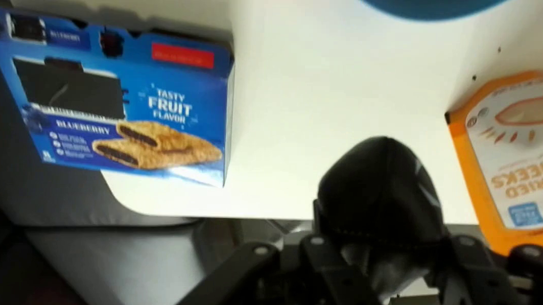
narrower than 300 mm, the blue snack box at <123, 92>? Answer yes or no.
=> yes
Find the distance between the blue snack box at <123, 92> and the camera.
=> 337 mm
